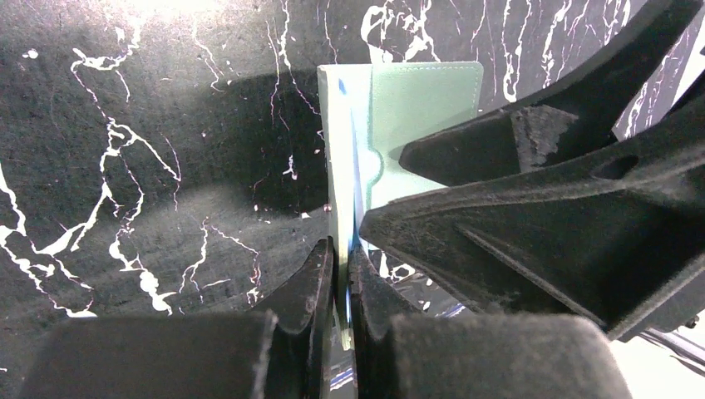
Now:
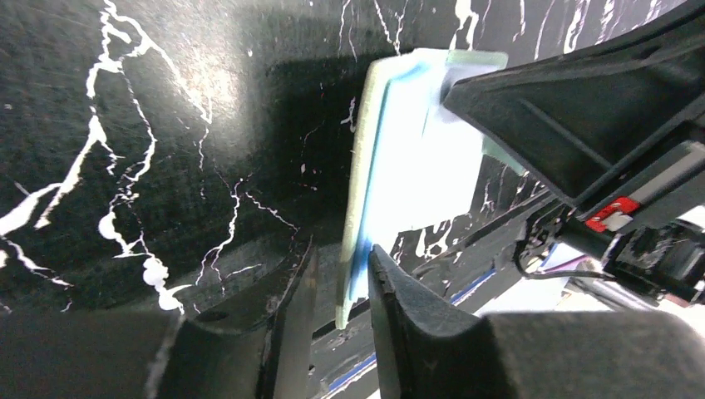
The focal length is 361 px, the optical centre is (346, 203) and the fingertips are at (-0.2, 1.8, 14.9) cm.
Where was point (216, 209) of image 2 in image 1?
[190, 238]
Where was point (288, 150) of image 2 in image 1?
[242, 195]
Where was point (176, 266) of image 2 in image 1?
[163, 278]
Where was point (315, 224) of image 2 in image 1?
[272, 248]
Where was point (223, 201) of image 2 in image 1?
[194, 232]
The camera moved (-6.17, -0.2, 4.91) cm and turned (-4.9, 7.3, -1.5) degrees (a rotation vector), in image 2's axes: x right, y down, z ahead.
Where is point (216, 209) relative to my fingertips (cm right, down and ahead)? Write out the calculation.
Match in image 1: (190, 238)
Lens distortion: small
With the camera's turn undone = (190, 238) rotated by (4.9, -7.3, 1.5) degrees = (132, 203)
Disparity in x = 132 - 216 = -84 px
Pixels from centre = 132 - 346 = -214 px
Depth = (focal length * move right - pixels from centre * move ahead) / disparity = (361 * (-6.17) - (-214) * 4.91) / (-84) = (-2227.37 - (-1050.74)) / (-84) = -1176.63 / (-84) = 14.0 cm
Right of the camera = (x - centre x) * depth / focal length = (216 - 346) * 14.0 / 361 = -5.0 cm
Down from the camera = (y - centre y) * depth / focal length = (209 - 203) * 14.0 / 361 = 0.2 cm
From the fingertips = (right, down, depth) - fingertips = (-5.0, 0.2, 14.0) - (-0.2, 1.8, 14.9) = (-4.8, -1.6, -0.9) cm
Between the fingers? maybe
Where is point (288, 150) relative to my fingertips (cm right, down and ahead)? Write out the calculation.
Match in image 1: (242, 195)
Lens distortion: small
With the camera's turn undone = (242, 195) rotated by (4.9, -7.3, 1.5) degrees = (190, 159)
Disparity in x = 190 - 288 = -98 px
Pixels from centre = 190 - 346 = -156 px
Depth = (focal length * move right - pixels from centre * move ahead) / disparity = (361 * (-6.17) - (-156) * 4.91) / (-98) = (-2227.37 - (-765.96)) / (-98) = -1461.41 / (-98) = 14.9 cm
Right of the camera = (x - centre x) * depth / focal length = (288 - 346) * 14.9 / 361 = -2.4 cm
Down from the camera = (y - centre y) * depth / focal length = (150 - 203) * 14.9 / 361 = -2.2 cm
From the fingertips = (right, down, depth) - fingertips = (-2.4, -2.2, 14.9) - (-0.2, 1.8, 14.9) = (-2.2, -4.0, 0.0) cm
Between the fingers? no
